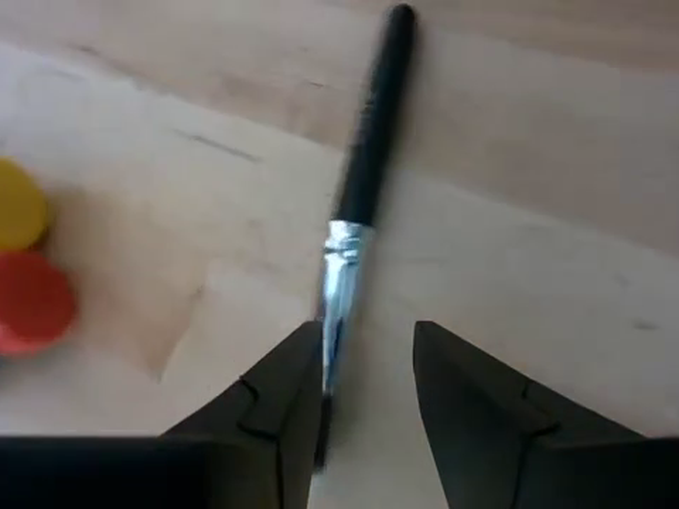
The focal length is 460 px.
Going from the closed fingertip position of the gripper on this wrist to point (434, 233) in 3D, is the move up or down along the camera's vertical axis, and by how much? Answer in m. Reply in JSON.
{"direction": "up", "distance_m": 0.026}

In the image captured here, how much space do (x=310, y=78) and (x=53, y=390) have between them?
139mm

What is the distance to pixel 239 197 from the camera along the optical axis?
148 millimetres

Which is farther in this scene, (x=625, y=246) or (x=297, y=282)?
(x=297, y=282)

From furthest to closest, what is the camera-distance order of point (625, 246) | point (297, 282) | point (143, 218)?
point (143, 218) → point (297, 282) → point (625, 246)

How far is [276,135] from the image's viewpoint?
0.148 metres

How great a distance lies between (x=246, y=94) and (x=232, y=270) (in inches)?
2.36

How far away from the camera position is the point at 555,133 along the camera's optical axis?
0.403 ft

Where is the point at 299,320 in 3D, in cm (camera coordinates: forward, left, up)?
(13.5, 1.2, -1.9)

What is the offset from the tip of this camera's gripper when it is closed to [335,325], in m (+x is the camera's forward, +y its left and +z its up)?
(0.017, 0.009, 0.000)

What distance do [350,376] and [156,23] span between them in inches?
5.81

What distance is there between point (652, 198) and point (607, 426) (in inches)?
3.01

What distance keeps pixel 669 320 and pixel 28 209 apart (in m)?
0.193

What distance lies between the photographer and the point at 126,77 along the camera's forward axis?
171 mm

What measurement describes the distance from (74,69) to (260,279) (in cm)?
12.1

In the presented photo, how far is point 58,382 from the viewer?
6.18 inches

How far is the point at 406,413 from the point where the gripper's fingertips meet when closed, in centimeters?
2.8

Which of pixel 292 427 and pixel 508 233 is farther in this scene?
pixel 508 233

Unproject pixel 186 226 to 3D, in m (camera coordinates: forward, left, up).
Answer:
(0.152, 0.051, 0.009)

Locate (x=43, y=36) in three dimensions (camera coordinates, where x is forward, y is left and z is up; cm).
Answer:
(18.8, 12.4, 9.2)

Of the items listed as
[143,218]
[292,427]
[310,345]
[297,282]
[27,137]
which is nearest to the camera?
[292,427]

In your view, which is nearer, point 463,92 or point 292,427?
point 292,427

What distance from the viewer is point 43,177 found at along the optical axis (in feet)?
0.573

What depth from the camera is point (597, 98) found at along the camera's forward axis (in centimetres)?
12.1

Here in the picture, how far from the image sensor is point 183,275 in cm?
14.9

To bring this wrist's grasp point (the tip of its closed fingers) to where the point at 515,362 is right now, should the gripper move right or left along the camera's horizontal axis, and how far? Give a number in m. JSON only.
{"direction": "right", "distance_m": 0.037}

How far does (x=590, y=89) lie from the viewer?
12.2cm
